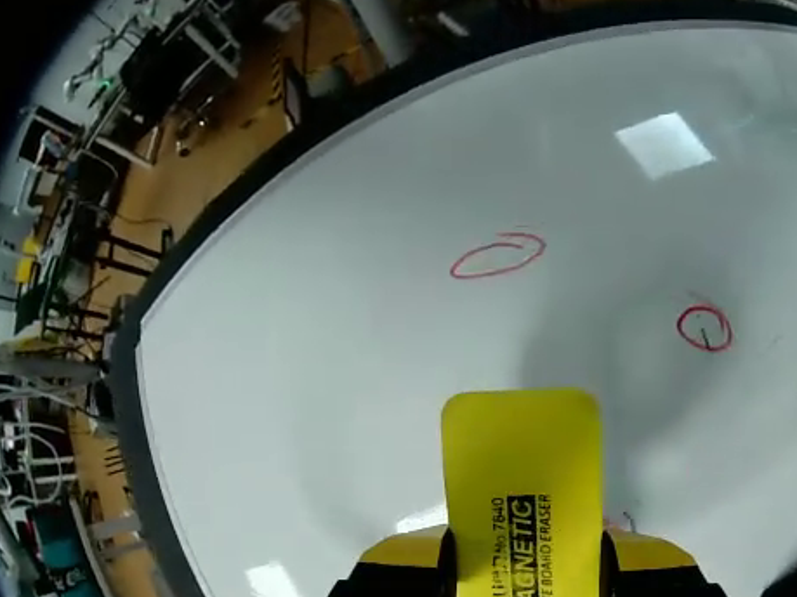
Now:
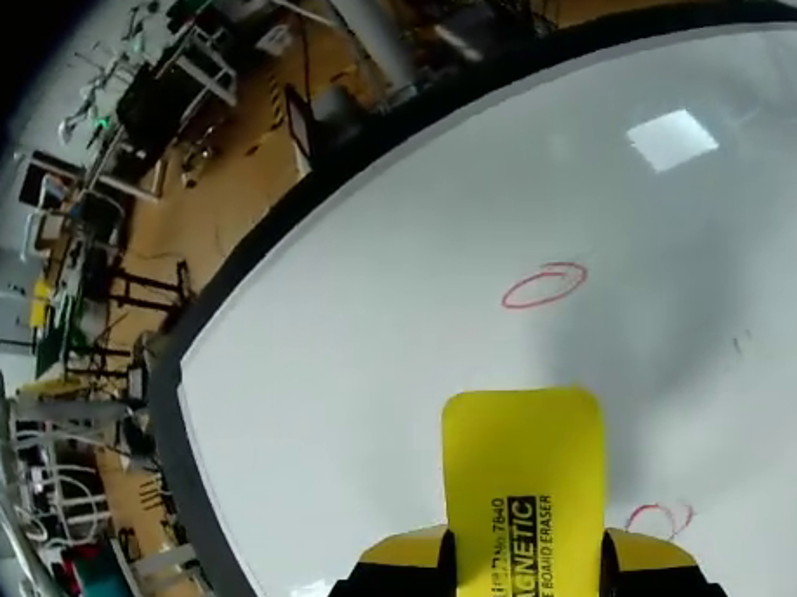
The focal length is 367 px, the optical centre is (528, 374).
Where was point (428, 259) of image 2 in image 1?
[379, 225]
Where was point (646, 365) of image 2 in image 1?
[599, 353]
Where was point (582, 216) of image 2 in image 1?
[545, 189]
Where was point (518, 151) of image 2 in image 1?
[487, 122]
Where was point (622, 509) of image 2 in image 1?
hidden
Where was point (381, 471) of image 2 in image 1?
[309, 445]
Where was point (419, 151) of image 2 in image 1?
[389, 118]
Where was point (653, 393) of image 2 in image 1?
[604, 384]
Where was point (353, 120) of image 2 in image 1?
[345, 96]
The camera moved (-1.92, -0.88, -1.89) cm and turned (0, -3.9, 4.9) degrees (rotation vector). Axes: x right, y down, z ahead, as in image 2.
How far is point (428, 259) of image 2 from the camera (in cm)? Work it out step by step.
Same point in image 1: (379, 225)
Lens distortion: too large to triangulate
Depth ≈ 21.5 cm
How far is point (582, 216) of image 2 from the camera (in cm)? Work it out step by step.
Same point in image 1: (545, 189)
Lens distortion: too large to triangulate
Depth ≈ 20.1 cm
